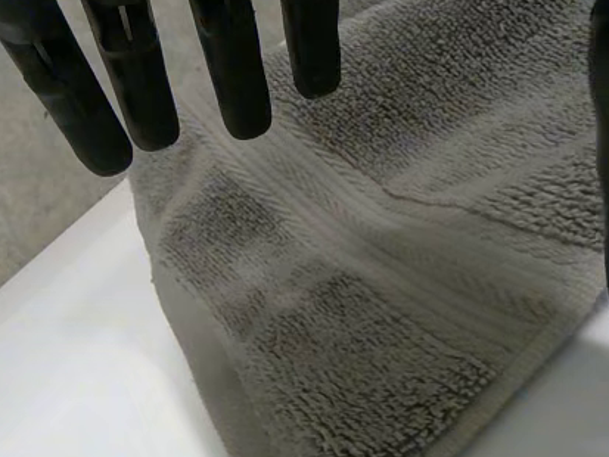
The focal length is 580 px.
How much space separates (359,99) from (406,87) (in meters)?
0.017

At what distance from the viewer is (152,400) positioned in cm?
22.6

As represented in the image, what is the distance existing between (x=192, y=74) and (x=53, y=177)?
0.621ft

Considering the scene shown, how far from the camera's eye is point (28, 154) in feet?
1.984

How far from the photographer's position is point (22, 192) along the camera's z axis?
607mm

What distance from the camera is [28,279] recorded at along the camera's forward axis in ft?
1.783

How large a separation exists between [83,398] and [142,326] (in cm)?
4.4

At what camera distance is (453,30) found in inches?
7.84

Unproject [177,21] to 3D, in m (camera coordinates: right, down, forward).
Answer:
(-0.140, -0.228, 0.655)

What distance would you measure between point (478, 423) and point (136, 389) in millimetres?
159

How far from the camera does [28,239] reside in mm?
614

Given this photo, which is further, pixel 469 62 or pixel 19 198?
pixel 19 198

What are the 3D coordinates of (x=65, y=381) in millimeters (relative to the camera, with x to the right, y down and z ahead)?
(-122, 78, 292)

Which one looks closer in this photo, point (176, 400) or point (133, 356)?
point (176, 400)

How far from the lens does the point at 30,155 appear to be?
0.606 meters

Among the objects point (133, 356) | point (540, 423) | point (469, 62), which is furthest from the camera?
point (133, 356)

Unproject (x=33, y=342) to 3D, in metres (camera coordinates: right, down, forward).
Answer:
(-0.177, 0.075, 0.375)

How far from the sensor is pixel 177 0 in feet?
2.141

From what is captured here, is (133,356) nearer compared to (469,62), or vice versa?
(469,62)

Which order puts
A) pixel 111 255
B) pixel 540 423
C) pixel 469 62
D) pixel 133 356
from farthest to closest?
pixel 111 255 → pixel 133 356 → pixel 469 62 → pixel 540 423

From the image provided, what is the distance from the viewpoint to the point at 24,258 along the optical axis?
61.3cm

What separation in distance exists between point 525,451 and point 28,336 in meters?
0.360

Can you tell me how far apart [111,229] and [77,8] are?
26.1 cm
